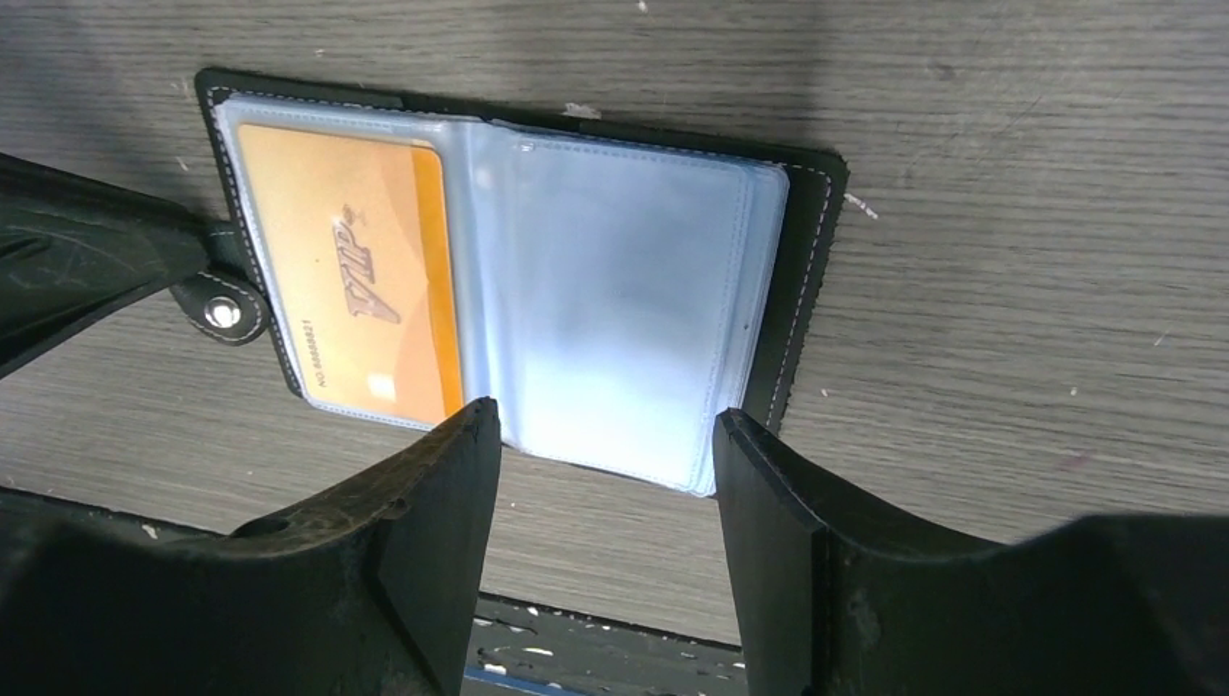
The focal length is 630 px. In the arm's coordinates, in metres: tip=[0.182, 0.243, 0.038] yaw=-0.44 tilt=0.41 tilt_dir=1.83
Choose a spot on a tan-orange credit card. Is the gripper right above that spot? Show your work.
Tan-orange credit card: pixel (347, 192)
Going straight down, the gripper lands at: (627, 374)
Error right in the image ≈ -0.072 m
Error up in the image ≈ 0.045 m
Image right, in the arm's axes = (cos(yaw), sin(yaw)) = (cos(-0.44), sin(-0.44)) = (0.905, -0.426)
Image up, in the arm's axes = (-sin(yaw), cos(yaw)) = (0.426, 0.905)
Move = error right · image right + error up · image up = -0.072 · (0.905, -0.426) + 0.045 · (0.426, 0.905) = (-0.046, 0.071) m
Goal = tip + move = (0.182, 0.243) + (-0.046, 0.071) = (0.136, 0.314) m
Length of the move = √((-0.046)² + 0.071²) = 0.085 m
Lined up (within 0.02 m)? 0.085 ≥ 0.02, so no
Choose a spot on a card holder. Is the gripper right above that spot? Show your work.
Card holder: pixel (590, 312)
Going straight down, the gripper lands at: (627, 374)
Error right in the image ≈ -0.010 m
Error up in the image ≈ 0.017 m
Image right, in the arm's axes = (cos(yaw), sin(yaw)) = (cos(-0.44), sin(-0.44)) = (0.905, -0.426)
Image up, in the arm's axes = (-sin(yaw), cos(yaw)) = (0.426, 0.905)
Move = error right · image right + error up · image up = -0.010 · (0.905, -0.426) + 0.017 · (0.426, 0.905) = (-0.002, 0.020) m
Goal = tip + move = (0.182, 0.243) + (-0.002, 0.020) = (0.180, 0.263) m
Length of the move = √((-0.002)² + 0.020²) = 0.02010 m
Lined up (within 0.02 m)? 0.02010 ≥ 0.02, so no
